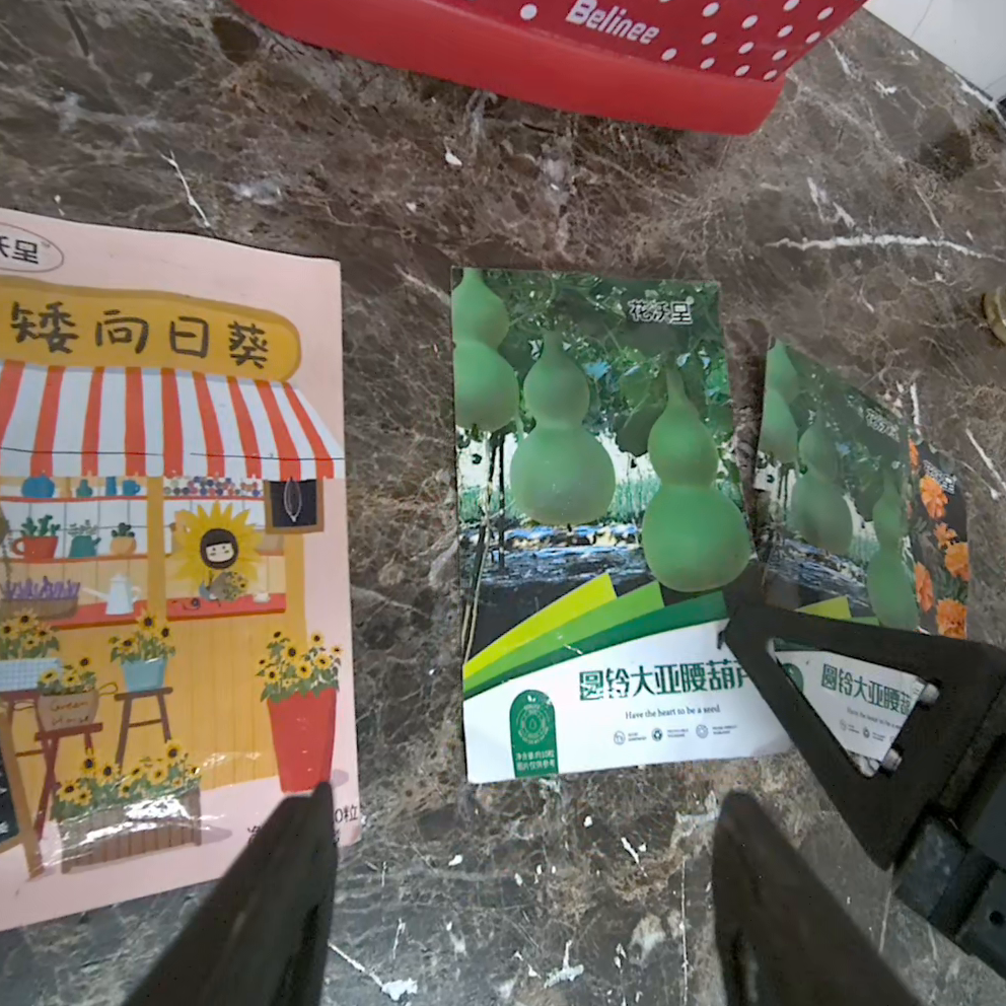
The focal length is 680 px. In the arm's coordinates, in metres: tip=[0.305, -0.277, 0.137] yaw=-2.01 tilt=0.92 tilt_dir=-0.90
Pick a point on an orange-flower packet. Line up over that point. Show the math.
Orange-flower packet: at (944, 536)
Spot straight below the gripper: (296, 764)
Offset right in the picture ≈ 0.351 m
Offset up in the picture ≈ 0.095 m
Picture right, in the arm's axes = (cos(yaw), sin(yaw)) = (cos(-2.01), sin(-2.01)) = (-0.425, -0.905)
Picture up, in the arm's axes = (-sin(yaw), cos(yaw)) = (0.905, -0.425)
Move = offset right × picture right + offset up × picture up = 0.351 × (-0.425, -0.905) + 0.095 × (0.905, -0.425) = (-0.063, -0.358) m
New position = tip + move = (0.305, -0.277) + (-0.063, -0.358) = (0.242, -0.635) m
Distance to move = √((-0.063)² + (-0.358)²) = 0.364 m
Already lined up (within 0.02 m)? 0.364 ≥ 0.02, so no
